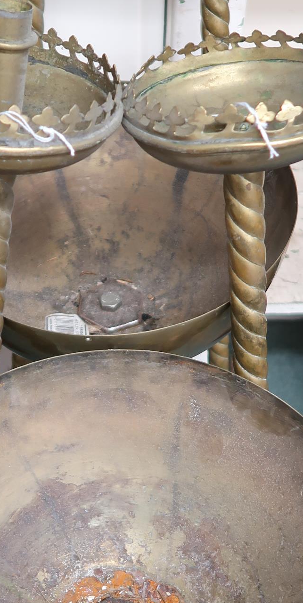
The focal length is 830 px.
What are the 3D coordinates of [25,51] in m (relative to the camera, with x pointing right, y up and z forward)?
(-0.10, 0.20, 0.68)

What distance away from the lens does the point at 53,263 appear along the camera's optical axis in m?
1.10

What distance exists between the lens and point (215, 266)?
3.46 ft

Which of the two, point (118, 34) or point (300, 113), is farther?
point (118, 34)

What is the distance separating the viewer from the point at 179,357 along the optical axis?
2.84 ft

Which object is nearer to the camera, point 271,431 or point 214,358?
point 271,431

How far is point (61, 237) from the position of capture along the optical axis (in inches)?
43.7

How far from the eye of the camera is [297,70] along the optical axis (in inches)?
32.8

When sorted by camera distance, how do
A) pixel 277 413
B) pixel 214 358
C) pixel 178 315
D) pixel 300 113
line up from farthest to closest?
pixel 214 358 > pixel 178 315 > pixel 277 413 > pixel 300 113

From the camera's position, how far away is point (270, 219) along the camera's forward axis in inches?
40.6

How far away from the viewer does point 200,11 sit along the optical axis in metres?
1.11

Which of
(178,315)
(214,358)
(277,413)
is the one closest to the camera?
(277,413)

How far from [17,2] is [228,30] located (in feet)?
1.31

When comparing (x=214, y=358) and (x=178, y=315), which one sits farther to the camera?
(x=214, y=358)

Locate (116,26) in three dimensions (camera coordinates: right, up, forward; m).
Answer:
(-0.05, 0.37, 1.13)

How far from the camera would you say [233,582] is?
2.69 feet

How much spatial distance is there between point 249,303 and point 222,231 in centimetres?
21

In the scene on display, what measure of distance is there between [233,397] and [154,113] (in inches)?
11.8

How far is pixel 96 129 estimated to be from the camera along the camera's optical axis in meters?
0.69

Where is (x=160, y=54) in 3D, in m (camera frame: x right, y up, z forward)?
(0.01, 0.24, 0.84)

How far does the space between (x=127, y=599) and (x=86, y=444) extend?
0.55 feet

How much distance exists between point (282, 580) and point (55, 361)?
319 mm

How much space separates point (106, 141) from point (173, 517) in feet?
1.65
